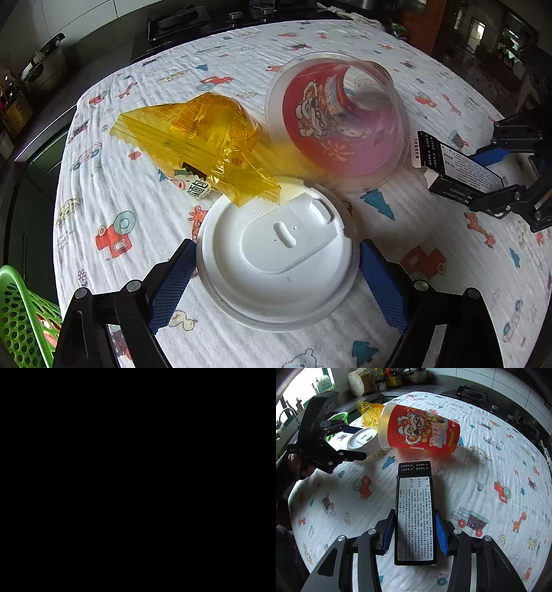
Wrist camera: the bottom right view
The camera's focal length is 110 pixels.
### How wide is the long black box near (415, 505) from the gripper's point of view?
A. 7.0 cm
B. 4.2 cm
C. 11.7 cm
B

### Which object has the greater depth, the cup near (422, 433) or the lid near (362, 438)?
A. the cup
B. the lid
B

